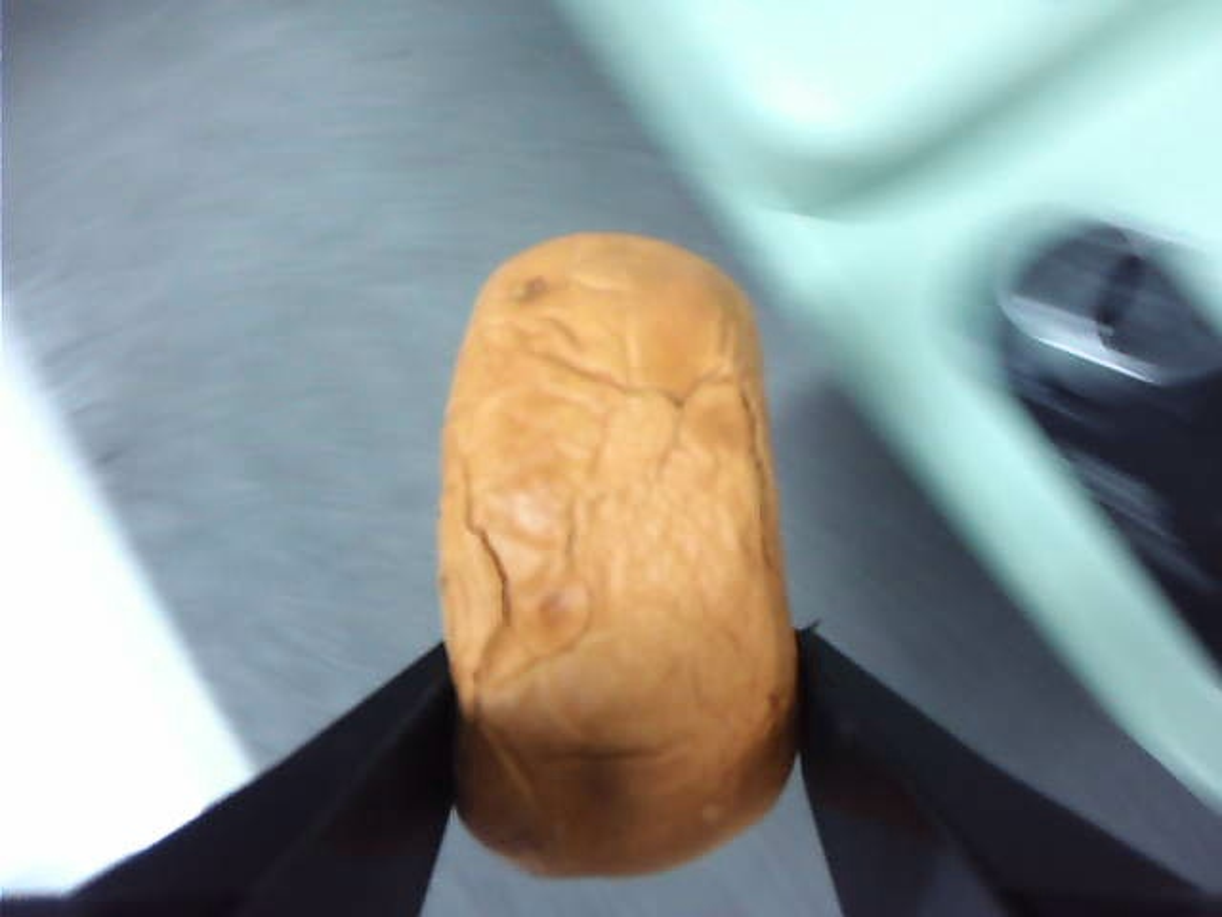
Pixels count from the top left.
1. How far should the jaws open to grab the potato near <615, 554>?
Approximately 4.1 cm.
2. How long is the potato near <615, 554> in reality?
Somewhere around 8.1 cm.
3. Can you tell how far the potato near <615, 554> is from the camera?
It's roughly 9.7 cm from the lens.
